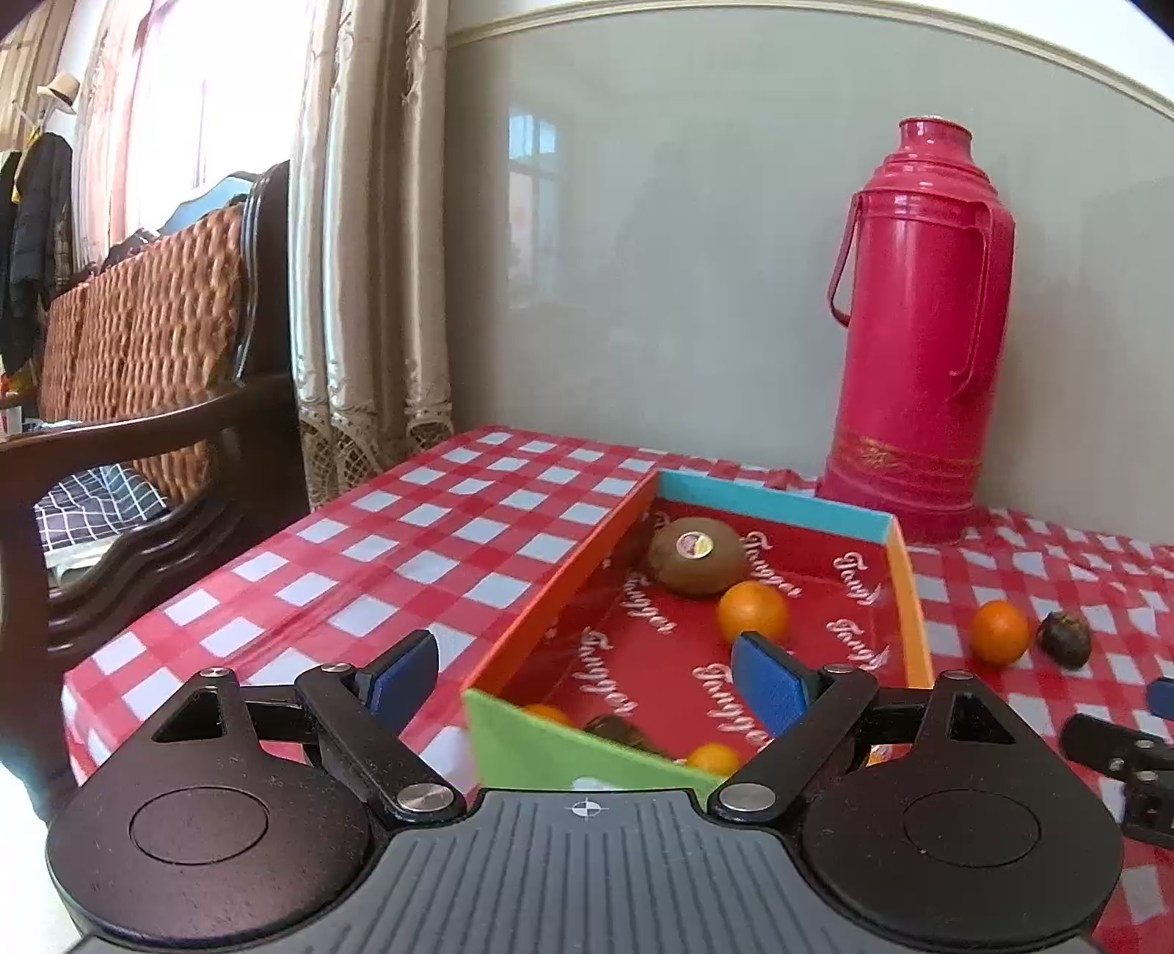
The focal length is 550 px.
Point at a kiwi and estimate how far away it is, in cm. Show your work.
Position in the image: (695, 555)
Edges: (648, 556), (745, 556)
Size in pixels = 745 - 648 = 97 px
True size ~ 5.9 cm
Distance = focal length * true size / size in pixels = 550 * 5.9 / 97 = 33.5 cm
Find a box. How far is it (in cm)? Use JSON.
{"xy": [605, 641], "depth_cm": 29.6}
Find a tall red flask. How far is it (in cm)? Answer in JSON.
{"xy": [931, 227], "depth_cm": 31.5}
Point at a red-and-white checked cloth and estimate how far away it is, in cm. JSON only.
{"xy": [446, 544], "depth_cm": 39.1}
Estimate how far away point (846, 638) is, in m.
0.298
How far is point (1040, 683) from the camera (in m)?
0.242
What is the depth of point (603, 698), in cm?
25.5
